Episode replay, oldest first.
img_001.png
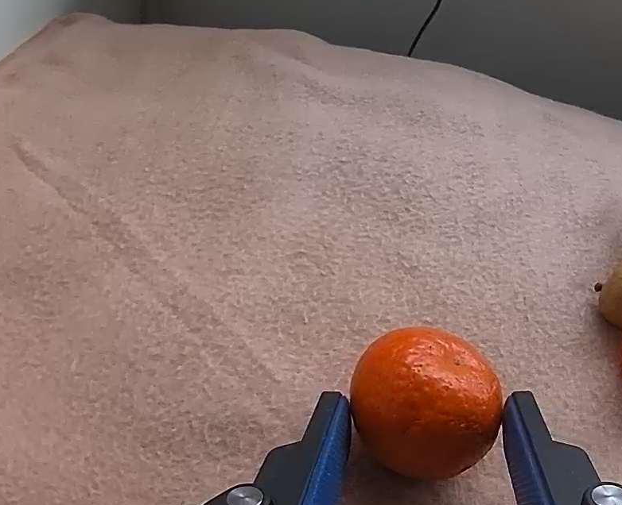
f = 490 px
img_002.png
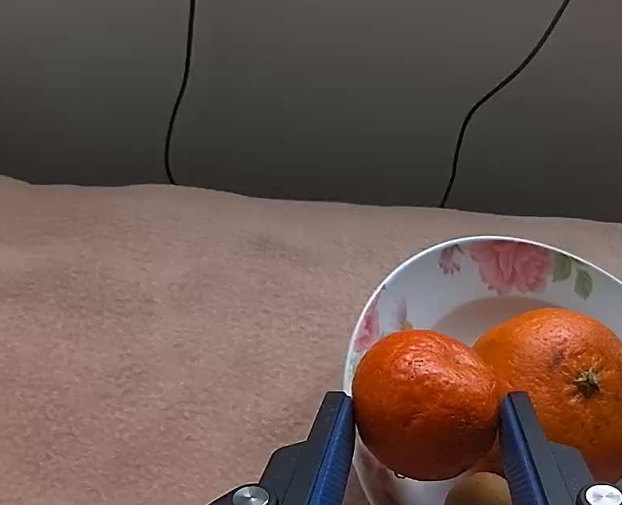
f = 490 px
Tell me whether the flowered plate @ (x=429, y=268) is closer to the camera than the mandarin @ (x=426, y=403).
nope
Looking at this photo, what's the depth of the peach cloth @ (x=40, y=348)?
0.174m
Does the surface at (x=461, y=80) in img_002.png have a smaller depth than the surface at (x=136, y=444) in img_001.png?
nope
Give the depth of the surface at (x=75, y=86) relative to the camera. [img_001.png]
0.231m
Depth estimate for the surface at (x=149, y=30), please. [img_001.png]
0.277m
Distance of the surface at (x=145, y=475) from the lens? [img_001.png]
0.114m
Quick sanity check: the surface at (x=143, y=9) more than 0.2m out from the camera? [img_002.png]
yep
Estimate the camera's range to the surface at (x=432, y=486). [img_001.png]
0.117m
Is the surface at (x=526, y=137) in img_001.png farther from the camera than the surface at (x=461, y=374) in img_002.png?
yep
